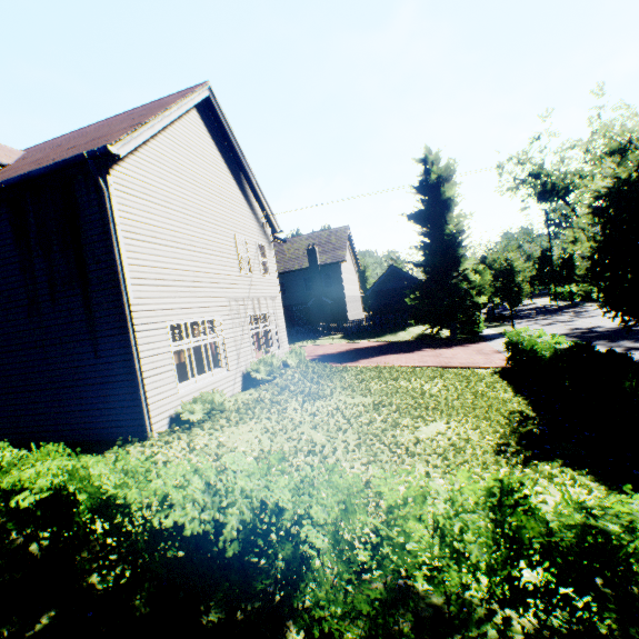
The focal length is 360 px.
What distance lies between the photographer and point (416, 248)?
28.9m

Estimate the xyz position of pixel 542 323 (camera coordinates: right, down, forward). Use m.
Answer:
(18.94, 0.41, 30.45)

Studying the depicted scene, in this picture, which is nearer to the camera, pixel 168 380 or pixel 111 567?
pixel 111 567

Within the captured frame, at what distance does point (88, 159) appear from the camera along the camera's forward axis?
8188mm

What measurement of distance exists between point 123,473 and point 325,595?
3028 mm

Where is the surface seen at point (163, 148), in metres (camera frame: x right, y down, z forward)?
(-4.69, -5.14, 10.81)

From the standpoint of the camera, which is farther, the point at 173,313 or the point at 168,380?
the point at 173,313

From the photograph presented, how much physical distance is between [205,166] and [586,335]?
23498 mm

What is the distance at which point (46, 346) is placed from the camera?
942 centimetres

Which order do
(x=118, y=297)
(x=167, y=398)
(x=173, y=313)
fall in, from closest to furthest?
(x=118, y=297), (x=167, y=398), (x=173, y=313)

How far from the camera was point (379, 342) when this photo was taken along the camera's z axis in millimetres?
27370

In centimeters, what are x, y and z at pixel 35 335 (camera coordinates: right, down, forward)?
(-769, 43, 949)

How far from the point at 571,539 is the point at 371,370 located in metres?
14.1

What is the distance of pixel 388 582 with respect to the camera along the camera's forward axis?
3.44 metres

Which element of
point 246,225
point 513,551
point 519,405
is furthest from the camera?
point 246,225

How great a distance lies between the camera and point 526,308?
48509 mm

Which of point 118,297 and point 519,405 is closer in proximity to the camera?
point 118,297

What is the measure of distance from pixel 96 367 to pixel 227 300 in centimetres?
508

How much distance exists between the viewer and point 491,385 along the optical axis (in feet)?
44.2

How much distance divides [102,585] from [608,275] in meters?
14.7

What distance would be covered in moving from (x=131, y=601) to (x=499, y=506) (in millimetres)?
4264

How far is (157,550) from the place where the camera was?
3968 millimetres

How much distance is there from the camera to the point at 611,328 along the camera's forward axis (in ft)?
76.3
